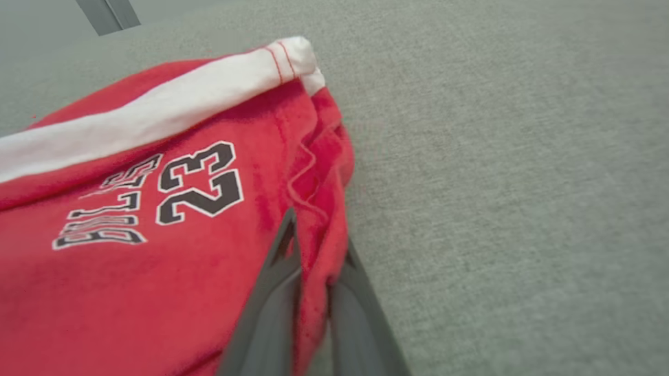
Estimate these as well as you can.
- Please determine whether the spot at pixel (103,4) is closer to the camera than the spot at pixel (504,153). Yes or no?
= no
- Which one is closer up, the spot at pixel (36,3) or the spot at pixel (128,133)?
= spot at pixel (128,133)
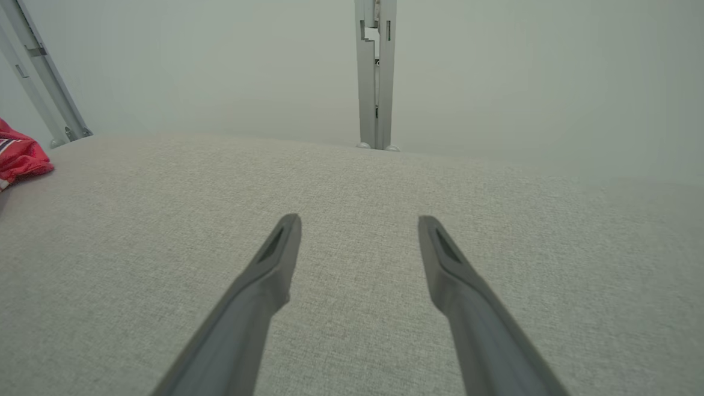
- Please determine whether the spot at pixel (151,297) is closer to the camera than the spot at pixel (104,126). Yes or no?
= yes
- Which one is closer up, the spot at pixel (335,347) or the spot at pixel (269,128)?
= spot at pixel (335,347)
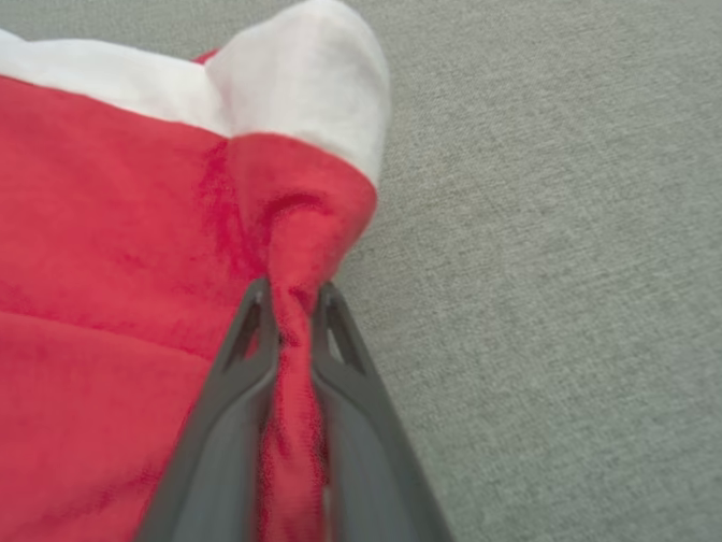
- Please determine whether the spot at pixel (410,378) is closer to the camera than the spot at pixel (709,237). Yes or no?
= yes
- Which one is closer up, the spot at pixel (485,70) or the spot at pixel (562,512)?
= spot at pixel (562,512)
